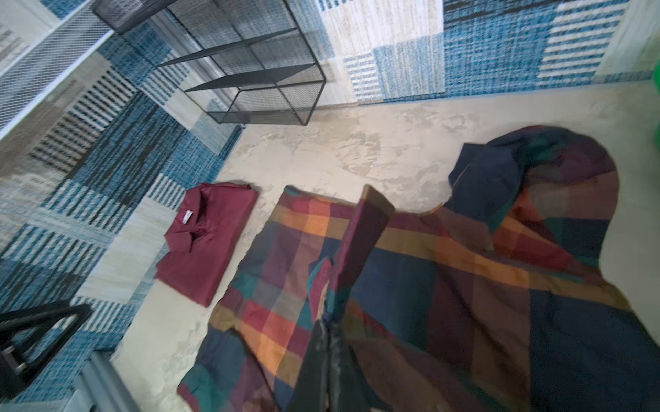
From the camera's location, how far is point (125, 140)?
573 mm

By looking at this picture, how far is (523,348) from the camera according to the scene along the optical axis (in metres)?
0.236

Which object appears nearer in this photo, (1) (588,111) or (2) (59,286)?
(1) (588,111)

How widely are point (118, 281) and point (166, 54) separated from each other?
574 millimetres

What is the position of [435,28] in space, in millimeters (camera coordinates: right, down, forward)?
(184, -277, 391)

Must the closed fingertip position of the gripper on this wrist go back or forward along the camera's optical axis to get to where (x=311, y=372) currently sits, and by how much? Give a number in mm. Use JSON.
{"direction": "back", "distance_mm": 28}

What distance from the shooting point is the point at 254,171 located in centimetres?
62.2

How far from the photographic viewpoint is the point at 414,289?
322 mm

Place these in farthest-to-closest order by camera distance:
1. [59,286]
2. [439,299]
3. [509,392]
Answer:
[59,286] > [439,299] > [509,392]

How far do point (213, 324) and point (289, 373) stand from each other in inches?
7.10

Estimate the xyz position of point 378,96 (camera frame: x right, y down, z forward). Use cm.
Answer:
(12.3, -23.5, 54.6)

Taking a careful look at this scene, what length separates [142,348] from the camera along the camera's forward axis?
1.655ft

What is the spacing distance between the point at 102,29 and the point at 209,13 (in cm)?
20.2

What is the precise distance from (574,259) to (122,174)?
849 millimetres

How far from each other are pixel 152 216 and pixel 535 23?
887 millimetres

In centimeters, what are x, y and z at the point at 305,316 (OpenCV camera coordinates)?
(-3.3, 17.0, 37.3)

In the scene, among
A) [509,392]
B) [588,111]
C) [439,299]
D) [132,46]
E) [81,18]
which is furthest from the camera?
[132,46]

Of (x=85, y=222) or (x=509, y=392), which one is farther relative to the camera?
(x=85, y=222)

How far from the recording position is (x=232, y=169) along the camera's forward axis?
67.5cm

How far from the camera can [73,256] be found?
0.525 meters

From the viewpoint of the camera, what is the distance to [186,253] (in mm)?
555

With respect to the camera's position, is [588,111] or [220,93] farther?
[220,93]

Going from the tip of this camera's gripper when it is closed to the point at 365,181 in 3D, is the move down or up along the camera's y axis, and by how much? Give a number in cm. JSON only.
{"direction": "up", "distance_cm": 9.1}

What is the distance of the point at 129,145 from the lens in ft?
1.905

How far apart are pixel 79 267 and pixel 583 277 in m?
0.880

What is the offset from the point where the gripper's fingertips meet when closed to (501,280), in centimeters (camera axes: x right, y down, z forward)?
(19.6, 3.0, 16.4)

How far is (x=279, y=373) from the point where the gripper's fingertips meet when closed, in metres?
0.317
